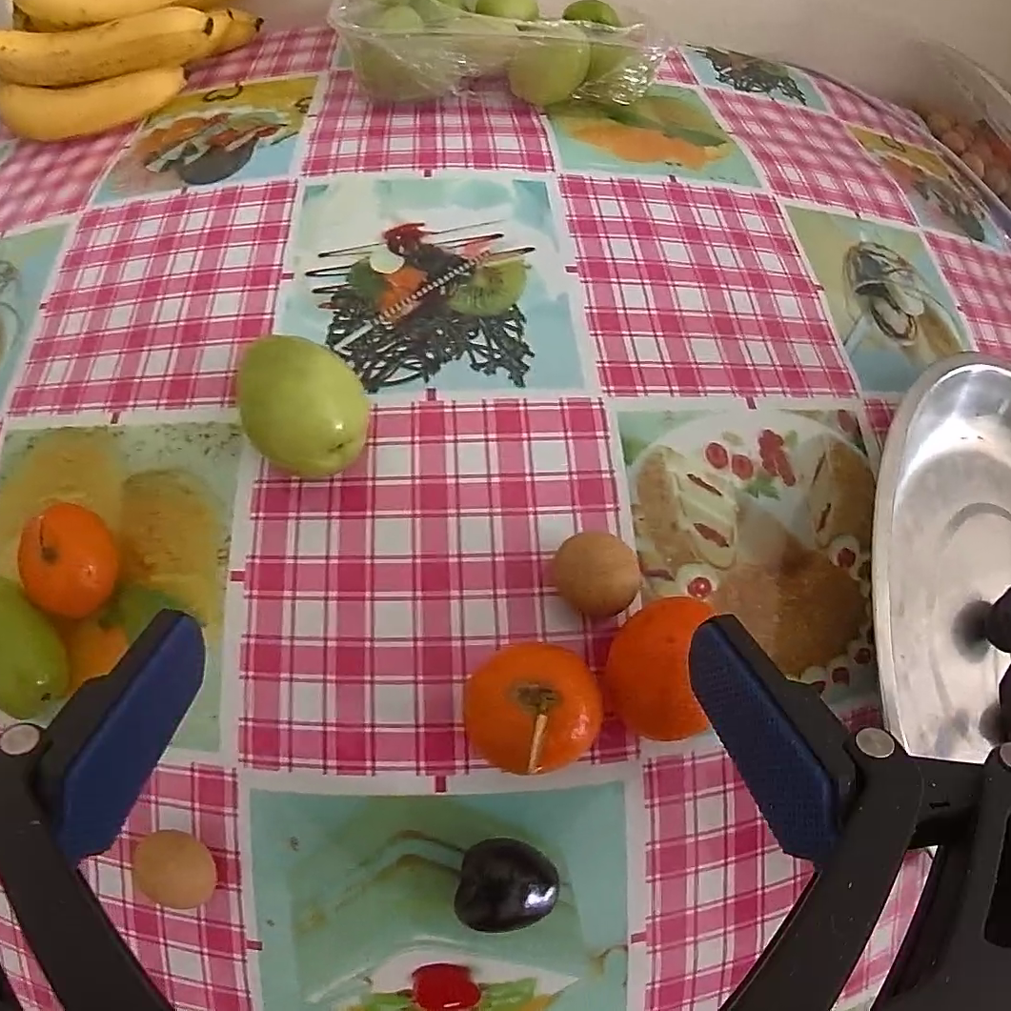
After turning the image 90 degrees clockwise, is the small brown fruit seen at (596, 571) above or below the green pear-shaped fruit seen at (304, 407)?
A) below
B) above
A)
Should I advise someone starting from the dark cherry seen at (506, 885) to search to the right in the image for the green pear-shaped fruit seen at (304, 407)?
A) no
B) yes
A)
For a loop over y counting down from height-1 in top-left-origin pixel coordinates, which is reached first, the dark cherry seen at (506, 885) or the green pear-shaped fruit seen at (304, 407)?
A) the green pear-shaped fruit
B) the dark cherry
B)
